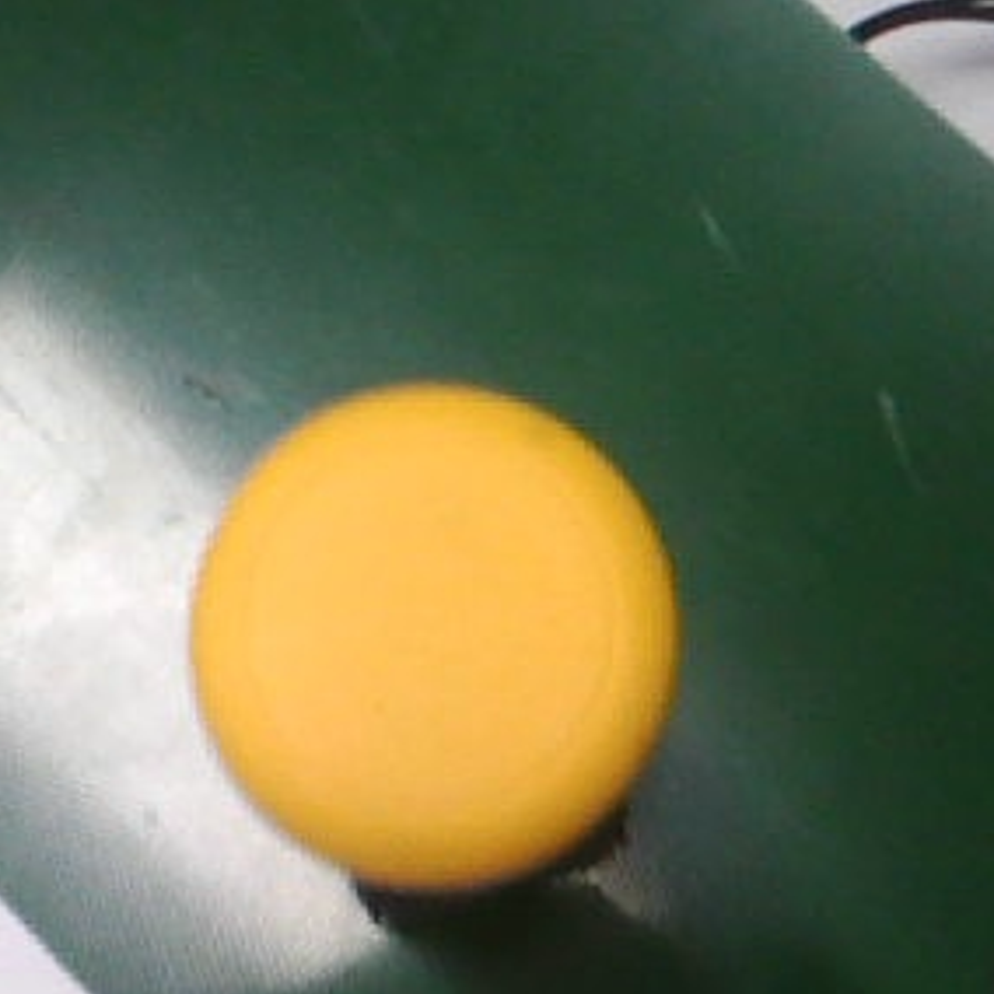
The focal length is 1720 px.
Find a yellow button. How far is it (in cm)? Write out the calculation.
Location: (432, 593)
Endpoints: (311, 844), (563, 424)
Span in the image = sqrt((563 - 311)**2 + (844 - 424)**2) = 490 px
Actual span ~ 3.2 cm
Distance from the camera = focal length * actual span / span in the image = 1720 * 3.2 / 490 = 11.2 cm
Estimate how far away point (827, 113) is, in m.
0.21
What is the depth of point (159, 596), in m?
0.21
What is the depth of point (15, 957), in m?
0.27
